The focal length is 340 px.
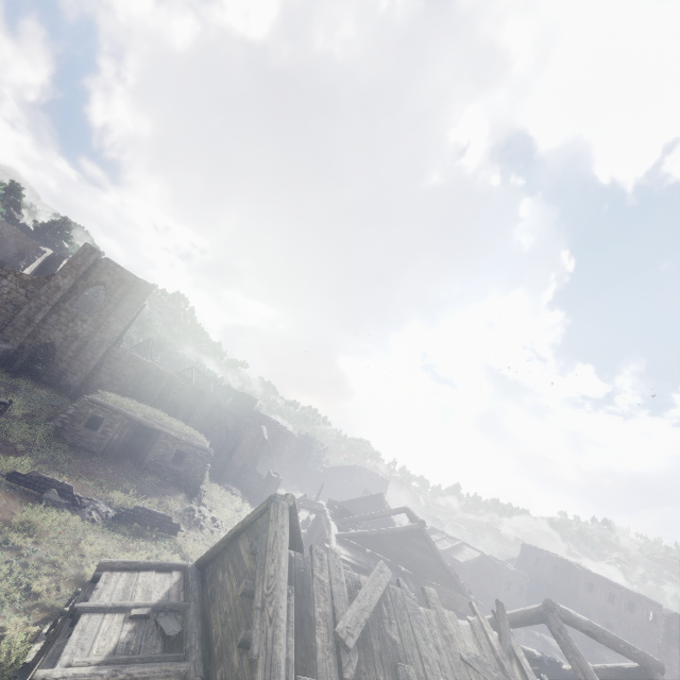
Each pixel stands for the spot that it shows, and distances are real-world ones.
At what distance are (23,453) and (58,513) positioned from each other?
143 inches

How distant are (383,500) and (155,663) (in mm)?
29193

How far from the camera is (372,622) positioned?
6.58m

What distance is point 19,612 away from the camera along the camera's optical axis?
32.9 ft

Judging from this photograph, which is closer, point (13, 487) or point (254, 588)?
point (254, 588)

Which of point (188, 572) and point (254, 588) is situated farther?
point (188, 572)

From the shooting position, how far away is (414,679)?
234 inches

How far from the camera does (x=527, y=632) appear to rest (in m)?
30.8

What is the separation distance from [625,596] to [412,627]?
45.6 m

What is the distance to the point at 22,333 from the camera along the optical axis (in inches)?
991

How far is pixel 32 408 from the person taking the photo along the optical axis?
21.3 m

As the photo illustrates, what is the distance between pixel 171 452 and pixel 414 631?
20.4m

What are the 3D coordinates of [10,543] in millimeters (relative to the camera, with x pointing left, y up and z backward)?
(11553, -7125, -11906)

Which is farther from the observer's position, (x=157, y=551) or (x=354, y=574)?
(x=157, y=551)

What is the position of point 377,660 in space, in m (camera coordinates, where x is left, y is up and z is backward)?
(-0.67, -5.65, -6.00)

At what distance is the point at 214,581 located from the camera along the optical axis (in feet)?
27.8

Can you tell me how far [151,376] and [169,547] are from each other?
17.2 m

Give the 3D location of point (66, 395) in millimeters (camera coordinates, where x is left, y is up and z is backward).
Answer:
(20733, -4227, -25766)

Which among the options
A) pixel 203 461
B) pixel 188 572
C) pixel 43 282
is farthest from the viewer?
pixel 43 282

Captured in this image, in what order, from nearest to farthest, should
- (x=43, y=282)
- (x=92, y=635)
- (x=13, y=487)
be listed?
(x=92, y=635)
(x=13, y=487)
(x=43, y=282)

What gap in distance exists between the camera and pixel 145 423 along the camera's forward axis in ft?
72.6

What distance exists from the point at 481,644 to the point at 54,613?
12.5m

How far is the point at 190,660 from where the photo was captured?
249 inches
